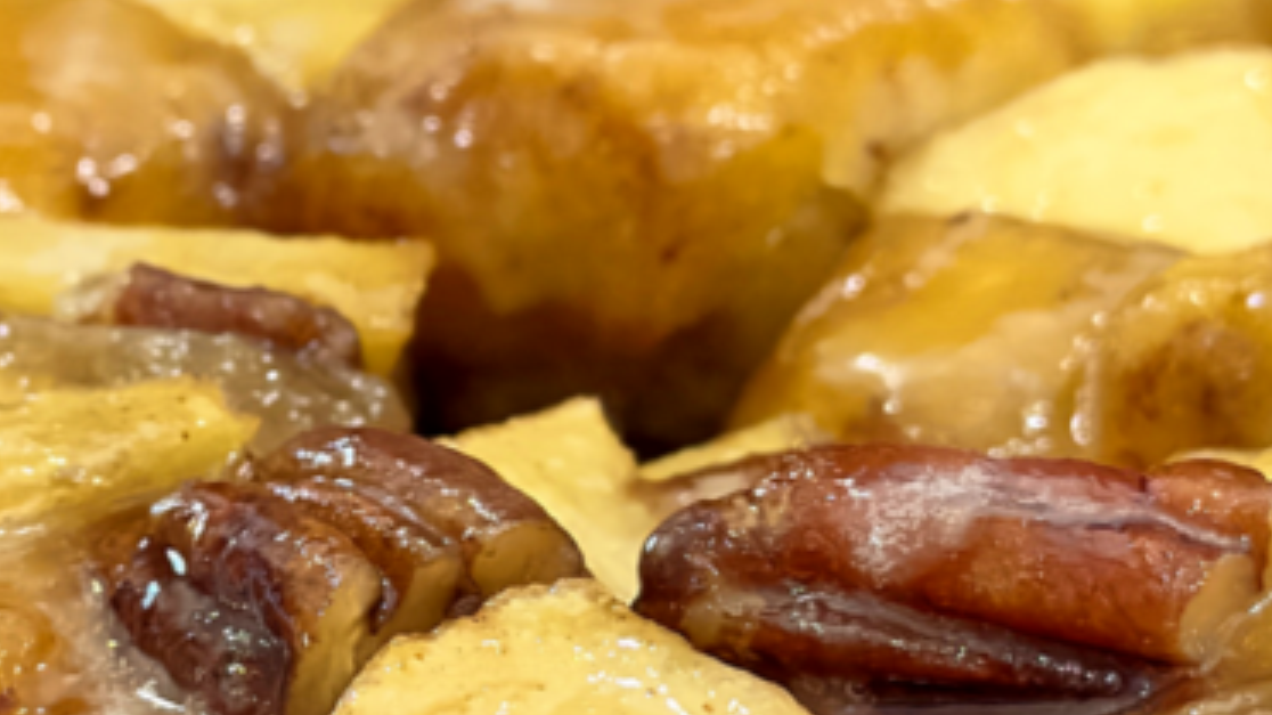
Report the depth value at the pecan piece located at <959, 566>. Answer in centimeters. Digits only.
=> 19.2
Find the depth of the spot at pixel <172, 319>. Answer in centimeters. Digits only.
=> 21.8
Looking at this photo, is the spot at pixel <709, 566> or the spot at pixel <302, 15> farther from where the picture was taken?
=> spot at pixel <302, 15>
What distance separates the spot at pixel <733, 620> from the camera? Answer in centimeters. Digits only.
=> 19.4
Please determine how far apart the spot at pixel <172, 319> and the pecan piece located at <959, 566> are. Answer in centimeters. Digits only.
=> 4.0
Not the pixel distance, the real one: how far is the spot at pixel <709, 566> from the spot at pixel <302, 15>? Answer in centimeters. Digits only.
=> 5.3
